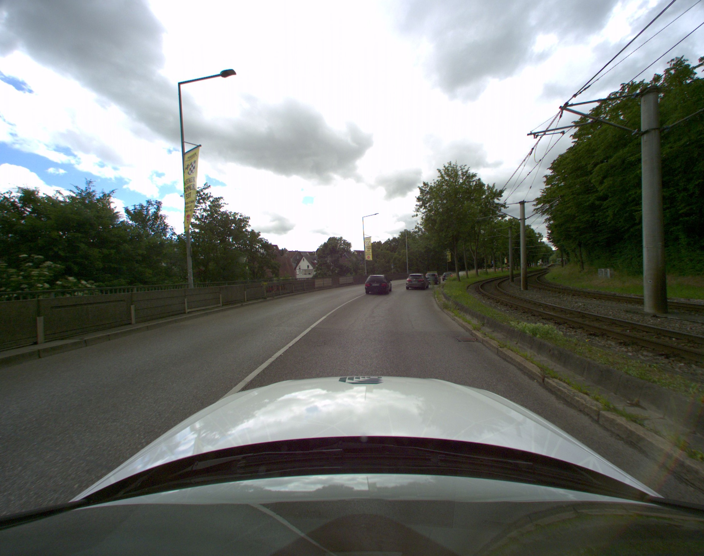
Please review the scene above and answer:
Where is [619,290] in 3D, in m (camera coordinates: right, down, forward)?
(15.57, 0.83, 15.64)

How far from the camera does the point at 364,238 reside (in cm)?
4208

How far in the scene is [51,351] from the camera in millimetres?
5150

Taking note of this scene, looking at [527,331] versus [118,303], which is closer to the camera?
[527,331]

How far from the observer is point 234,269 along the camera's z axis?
70.3ft

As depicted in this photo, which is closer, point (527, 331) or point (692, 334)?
point (527, 331)

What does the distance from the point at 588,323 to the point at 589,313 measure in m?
1.29

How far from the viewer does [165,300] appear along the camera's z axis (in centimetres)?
870

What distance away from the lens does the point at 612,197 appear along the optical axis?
61.0 feet

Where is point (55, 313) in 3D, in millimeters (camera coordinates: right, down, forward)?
(-6456, 776, 5636)

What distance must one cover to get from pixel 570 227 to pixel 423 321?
3425 cm

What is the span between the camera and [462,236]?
120ft

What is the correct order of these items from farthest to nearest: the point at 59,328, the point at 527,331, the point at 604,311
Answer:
the point at 604,311, the point at 59,328, the point at 527,331

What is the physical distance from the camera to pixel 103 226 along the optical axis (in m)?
12.8

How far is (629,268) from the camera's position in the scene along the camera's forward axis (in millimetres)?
22831

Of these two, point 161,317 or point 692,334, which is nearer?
point 692,334

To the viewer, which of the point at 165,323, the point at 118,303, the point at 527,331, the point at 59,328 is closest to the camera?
the point at 527,331

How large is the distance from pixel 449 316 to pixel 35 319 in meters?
10.9

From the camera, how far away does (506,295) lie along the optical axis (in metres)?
17.0

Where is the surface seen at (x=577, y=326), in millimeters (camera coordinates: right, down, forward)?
(5298, 1190, 6341)

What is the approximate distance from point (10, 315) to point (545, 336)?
1008 cm

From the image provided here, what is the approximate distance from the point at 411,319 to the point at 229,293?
8583 mm

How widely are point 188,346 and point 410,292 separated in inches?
685
